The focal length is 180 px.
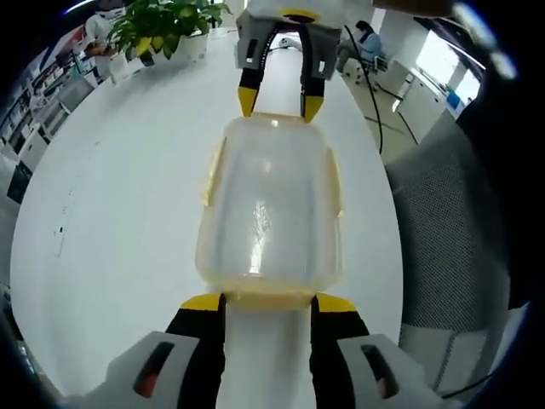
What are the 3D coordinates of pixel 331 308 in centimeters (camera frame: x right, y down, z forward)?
(3.4, 5.3, 8.5)

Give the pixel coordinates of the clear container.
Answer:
[267,204]

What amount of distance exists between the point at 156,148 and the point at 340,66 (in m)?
3.411

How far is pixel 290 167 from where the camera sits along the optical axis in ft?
0.663

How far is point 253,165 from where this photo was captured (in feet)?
0.657

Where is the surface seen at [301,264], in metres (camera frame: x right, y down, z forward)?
(0.030, 0.052, 0.168)

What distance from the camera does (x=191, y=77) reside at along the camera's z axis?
363mm

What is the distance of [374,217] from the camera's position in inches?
9.01

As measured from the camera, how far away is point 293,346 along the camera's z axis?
0.153 meters

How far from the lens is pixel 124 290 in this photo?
15.4cm

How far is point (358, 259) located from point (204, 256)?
0.596 ft

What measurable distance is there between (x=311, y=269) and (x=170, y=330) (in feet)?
0.453

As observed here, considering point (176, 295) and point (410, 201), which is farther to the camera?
point (410, 201)

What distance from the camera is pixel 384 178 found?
26.5 centimetres

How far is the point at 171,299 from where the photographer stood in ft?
0.530

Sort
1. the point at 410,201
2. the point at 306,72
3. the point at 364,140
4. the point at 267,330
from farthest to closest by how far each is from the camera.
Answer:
the point at 364,140 → the point at 410,201 → the point at 267,330 → the point at 306,72

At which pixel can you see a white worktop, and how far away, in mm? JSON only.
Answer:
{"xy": [119, 212], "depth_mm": 194}

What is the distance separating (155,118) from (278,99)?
261 mm

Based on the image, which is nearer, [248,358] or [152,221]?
[248,358]
